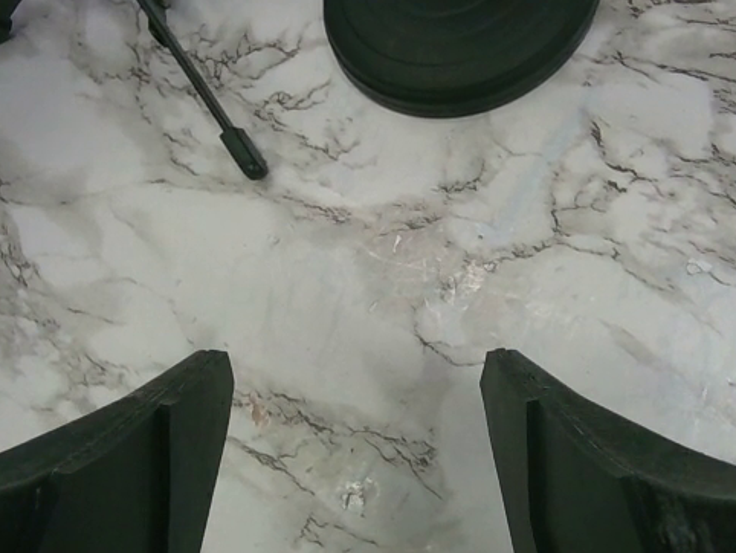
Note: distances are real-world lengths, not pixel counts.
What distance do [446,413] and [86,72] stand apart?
241 millimetres

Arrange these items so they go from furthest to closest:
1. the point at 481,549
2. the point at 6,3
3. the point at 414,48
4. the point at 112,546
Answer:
the point at 6,3 → the point at 414,48 → the point at 481,549 → the point at 112,546

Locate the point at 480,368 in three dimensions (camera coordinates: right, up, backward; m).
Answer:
(0.039, -0.032, -0.205)

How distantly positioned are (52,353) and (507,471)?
21.9cm

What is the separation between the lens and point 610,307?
0.196 m

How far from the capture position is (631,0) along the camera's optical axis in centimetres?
21.9

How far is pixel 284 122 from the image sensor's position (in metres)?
0.254

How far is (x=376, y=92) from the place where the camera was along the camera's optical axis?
0.234m

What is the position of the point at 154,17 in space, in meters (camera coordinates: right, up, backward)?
(-0.095, 0.116, -0.271)

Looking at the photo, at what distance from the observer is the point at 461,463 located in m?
0.200

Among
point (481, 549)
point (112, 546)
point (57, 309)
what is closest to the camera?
point (112, 546)

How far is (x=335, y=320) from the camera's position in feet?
0.742

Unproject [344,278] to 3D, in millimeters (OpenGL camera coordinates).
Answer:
(-9, -1, -229)

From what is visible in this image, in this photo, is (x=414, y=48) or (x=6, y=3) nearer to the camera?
(x=414, y=48)

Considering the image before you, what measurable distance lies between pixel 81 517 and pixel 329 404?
0.147 metres

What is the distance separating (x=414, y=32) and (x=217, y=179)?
0.333ft

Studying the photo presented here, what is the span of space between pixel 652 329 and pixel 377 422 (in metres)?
0.097

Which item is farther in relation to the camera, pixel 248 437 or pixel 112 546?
pixel 248 437

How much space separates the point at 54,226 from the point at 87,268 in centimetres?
3.1

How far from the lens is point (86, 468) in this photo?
0.078 m

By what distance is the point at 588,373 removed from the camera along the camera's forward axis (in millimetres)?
194

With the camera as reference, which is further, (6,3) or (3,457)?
(6,3)

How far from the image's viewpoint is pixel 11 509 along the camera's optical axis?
0.061 m
